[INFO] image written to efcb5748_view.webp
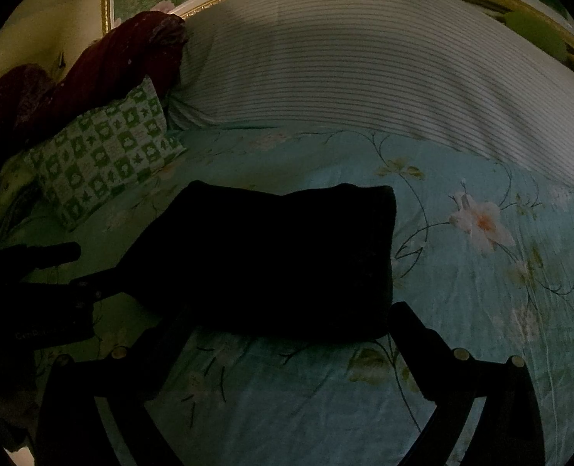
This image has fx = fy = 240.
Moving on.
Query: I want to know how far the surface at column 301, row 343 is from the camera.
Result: 173 mm, roughly.
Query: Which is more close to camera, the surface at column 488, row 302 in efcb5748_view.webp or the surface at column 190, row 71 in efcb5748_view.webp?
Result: Closer: the surface at column 488, row 302 in efcb5748_view.webp
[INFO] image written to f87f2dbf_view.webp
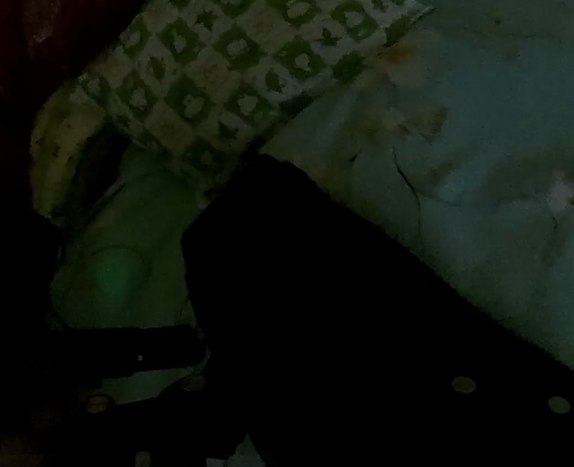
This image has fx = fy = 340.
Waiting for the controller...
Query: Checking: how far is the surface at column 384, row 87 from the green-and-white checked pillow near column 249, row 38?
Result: approx 140 mm
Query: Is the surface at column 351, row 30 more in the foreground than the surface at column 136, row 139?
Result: Yep.
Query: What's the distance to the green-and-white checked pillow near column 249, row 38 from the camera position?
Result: 286 mm or so.
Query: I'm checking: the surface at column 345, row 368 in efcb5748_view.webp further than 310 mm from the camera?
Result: Nope.
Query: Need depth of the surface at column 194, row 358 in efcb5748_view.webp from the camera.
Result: The depth is 166 mm.
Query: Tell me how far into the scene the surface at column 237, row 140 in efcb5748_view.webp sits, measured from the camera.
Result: I'd estimate 440 mm.
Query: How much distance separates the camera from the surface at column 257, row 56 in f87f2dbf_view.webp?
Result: The surface at column 257, row 56 in f87f2dbf_view.webp sits about 297 mm away.
